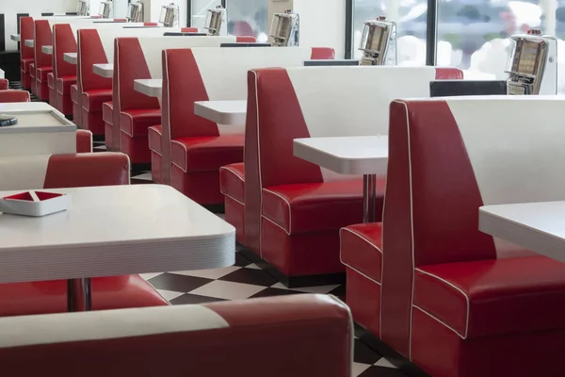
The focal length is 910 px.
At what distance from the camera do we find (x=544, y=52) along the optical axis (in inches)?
147

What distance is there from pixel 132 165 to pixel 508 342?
425 cm

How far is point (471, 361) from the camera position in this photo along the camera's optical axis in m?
2.61

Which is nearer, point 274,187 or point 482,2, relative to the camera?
point 274,187

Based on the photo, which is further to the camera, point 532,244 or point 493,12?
point 493,12

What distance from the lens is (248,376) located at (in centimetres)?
95

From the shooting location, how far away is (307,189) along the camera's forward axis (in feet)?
12.8

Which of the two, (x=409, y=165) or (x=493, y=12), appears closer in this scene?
(x=409, y=165)

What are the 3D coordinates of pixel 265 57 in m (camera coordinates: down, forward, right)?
(-0.80, 5.55, -0.11)

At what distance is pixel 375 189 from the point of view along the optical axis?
3629 mm

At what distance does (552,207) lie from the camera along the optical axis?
2326 millimetres

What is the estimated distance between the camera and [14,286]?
2.38 metres

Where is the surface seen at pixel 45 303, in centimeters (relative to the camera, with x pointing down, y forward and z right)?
(29, 228, -59)

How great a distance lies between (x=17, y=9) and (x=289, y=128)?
1249 centimetres

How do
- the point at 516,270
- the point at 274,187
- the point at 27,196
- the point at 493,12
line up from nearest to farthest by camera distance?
1. the point at 27,196
2. the point at 516,270
3. the point at 274,187
4. the point at 493,12

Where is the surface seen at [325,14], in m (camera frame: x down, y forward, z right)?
(-1.54, 8.09, 0.38)

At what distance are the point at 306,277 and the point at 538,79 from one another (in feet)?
4.15

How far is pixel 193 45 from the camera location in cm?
677

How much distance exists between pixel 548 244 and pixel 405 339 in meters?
0.98

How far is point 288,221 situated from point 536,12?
8.36 feet

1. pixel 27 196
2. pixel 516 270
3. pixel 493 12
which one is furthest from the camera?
pixel 493 12

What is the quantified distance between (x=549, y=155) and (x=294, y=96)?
142 centimetres

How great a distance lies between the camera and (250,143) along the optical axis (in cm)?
417
